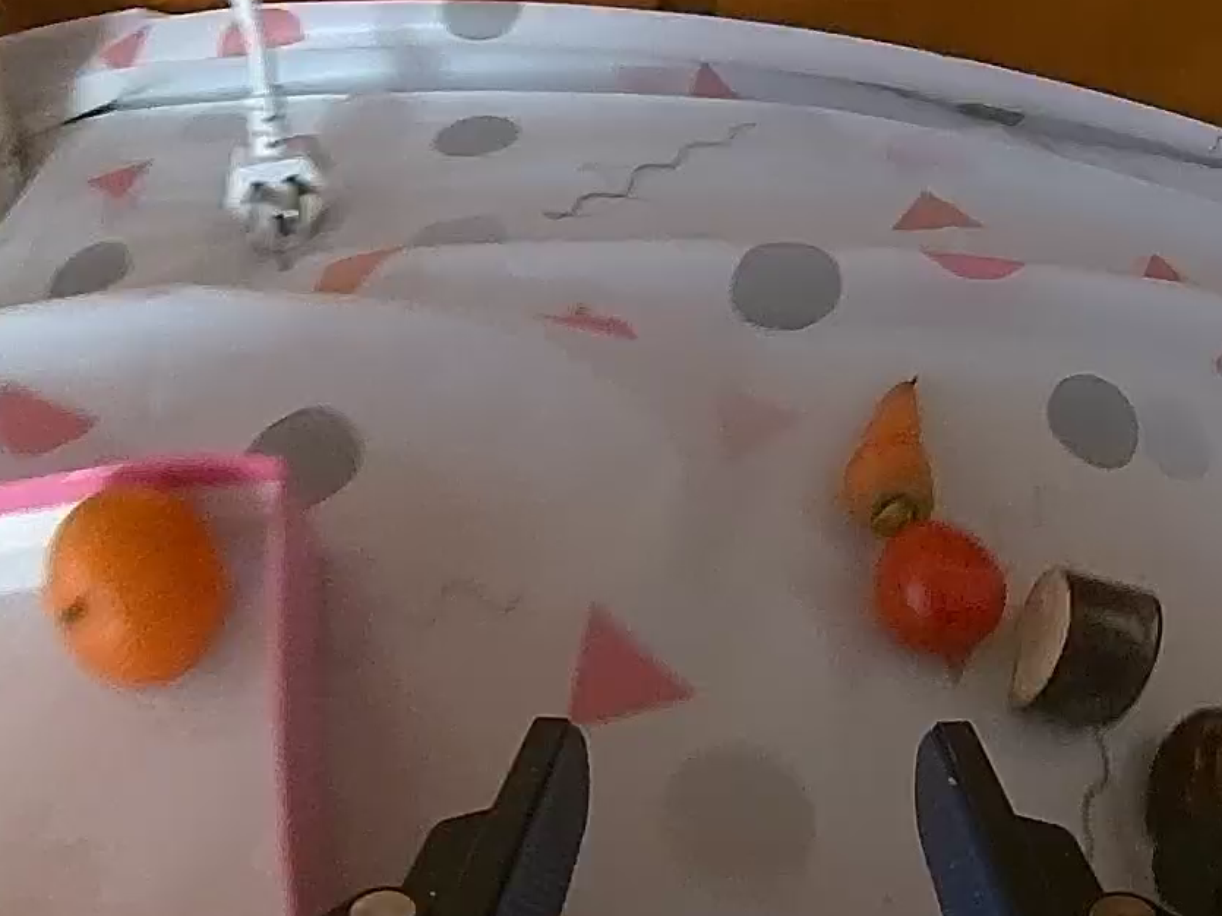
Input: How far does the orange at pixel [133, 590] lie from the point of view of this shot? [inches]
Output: It's about 5.3 in away.
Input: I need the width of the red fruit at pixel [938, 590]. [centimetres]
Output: 3.0 cm, roughly.
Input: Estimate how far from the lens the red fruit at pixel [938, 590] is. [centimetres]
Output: Its depth is about 18.7 cm.
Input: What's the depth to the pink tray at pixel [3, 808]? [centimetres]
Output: 12.9 cm from the camera.
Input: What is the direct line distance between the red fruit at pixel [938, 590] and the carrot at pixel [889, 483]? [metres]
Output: About 0.032 m, straight-line.
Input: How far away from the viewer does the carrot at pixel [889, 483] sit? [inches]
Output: That's 8.2 in.
